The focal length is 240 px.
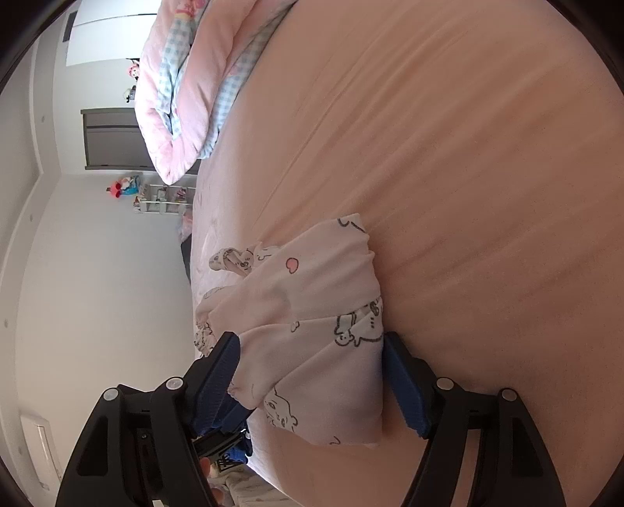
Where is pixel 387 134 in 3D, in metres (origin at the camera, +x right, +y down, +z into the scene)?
(0.044, -0.079, 0.119)

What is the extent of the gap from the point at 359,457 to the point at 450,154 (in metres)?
0.18

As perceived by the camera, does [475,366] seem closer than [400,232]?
Yes

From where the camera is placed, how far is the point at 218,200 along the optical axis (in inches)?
22.79

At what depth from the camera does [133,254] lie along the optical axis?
1946 mm

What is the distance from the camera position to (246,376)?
0.12 meters

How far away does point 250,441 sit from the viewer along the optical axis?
307 millimetres

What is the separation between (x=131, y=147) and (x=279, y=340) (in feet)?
10.32

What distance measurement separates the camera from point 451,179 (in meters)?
0.09

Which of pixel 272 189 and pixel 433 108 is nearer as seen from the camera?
pixel 433 108

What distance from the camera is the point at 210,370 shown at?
3.29 inches

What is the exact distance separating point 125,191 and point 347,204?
119.03 inches

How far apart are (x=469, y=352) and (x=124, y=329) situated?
7.873 feet

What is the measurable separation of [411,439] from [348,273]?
0.09 meters

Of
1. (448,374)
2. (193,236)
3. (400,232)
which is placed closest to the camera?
(448,374)

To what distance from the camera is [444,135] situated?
87 millimetres

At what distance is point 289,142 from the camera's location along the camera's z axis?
9.17 inches

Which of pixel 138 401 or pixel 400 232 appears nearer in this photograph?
pixel 138 401

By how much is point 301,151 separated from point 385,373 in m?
0.20

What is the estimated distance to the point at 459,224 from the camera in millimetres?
86

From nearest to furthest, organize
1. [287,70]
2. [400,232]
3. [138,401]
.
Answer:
1. [138,401]
2. [400,232]
3. [287,70]

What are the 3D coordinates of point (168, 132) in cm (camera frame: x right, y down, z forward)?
(-47.2, -45.8, 59.0)

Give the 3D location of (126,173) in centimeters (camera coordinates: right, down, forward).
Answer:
(-230.0, -121.8, 213.5)
